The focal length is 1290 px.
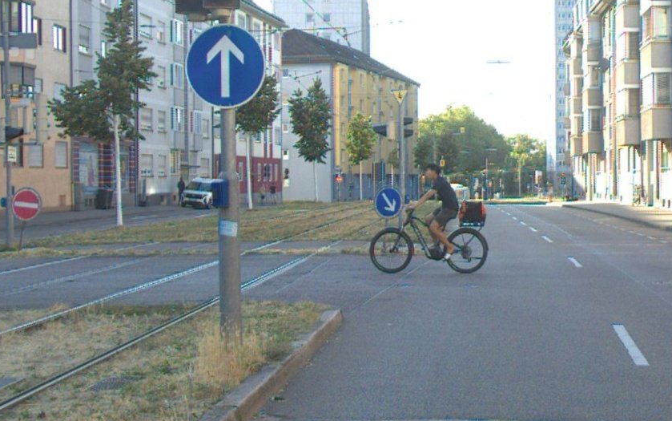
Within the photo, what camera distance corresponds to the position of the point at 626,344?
1200 cm

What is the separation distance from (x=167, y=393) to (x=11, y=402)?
39.7 inches

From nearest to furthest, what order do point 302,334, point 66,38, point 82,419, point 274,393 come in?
point 82,419 → point 274,393 → point 302,334 → point 66,38

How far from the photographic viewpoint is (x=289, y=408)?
8.74 m

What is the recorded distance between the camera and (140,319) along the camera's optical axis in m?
14.5

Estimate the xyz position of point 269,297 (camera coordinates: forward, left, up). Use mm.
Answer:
(16371, 815, -1034)

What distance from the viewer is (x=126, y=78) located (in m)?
39.8

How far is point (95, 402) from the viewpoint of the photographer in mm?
8747

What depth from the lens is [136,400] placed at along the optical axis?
8.55m

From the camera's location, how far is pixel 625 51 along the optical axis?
64298mm

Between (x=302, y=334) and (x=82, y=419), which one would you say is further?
(x=302, y=334)

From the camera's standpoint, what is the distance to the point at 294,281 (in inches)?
747

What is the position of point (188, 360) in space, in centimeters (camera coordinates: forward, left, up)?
(1009, 111, -109)

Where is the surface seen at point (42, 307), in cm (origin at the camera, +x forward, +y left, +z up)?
(1551, 337, -106)

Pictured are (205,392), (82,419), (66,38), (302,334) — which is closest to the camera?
(82,419)

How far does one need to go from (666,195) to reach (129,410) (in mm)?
50707

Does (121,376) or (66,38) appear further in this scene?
(66,38)

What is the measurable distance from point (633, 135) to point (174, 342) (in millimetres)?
55259

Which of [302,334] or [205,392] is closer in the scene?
[205,392]

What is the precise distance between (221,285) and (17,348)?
6.43 metres

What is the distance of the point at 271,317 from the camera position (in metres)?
13.1

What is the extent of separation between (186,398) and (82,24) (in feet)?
209

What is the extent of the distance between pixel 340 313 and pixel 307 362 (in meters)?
2.92
